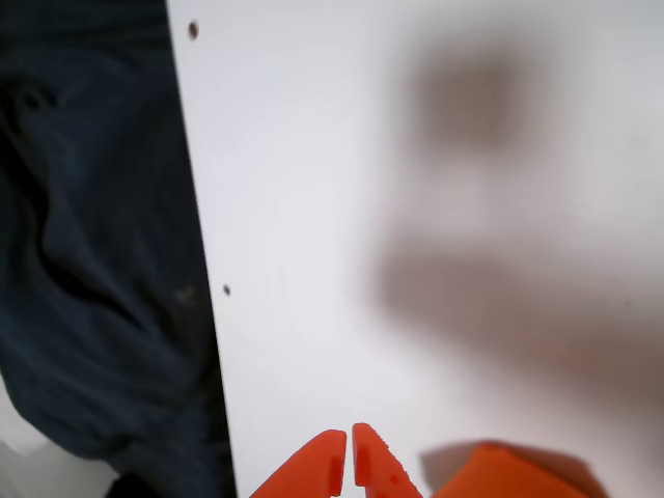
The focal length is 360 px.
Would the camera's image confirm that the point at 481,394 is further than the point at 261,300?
No

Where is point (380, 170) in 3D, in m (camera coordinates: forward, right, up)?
(0.156, 0.022, 0.036)

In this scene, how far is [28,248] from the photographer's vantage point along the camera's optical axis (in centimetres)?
37.4

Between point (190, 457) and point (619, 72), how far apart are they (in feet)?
2.297

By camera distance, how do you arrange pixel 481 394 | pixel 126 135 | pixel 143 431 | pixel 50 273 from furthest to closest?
1. pixel 143 431
2. pixel 50 273
3. pixel 126 135
4. pixel 481 394

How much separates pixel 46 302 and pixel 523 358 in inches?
17.89

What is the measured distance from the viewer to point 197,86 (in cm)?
19.8

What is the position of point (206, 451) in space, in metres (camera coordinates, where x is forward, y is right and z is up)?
(0.580, -0.197, -0.317)

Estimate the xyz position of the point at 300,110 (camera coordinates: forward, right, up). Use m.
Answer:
(0.167, -0.014, 0.066)

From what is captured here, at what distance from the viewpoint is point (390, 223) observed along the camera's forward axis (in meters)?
0.162

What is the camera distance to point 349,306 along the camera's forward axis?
19.3 cm

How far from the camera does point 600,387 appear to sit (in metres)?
0.138

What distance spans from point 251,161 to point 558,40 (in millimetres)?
142

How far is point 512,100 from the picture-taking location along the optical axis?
121mm

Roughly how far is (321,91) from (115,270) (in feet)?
0.962

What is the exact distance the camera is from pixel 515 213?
0.133 meters

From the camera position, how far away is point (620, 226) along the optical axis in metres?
0.117

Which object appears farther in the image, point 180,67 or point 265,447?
point 265,447

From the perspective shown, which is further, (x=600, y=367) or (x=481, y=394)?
(x=481, y=394)

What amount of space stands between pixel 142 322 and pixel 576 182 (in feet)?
1.297

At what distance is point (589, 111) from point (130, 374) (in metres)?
0.491

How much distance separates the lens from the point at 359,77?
5.75 inches

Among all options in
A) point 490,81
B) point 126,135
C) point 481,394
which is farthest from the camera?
point 126,135
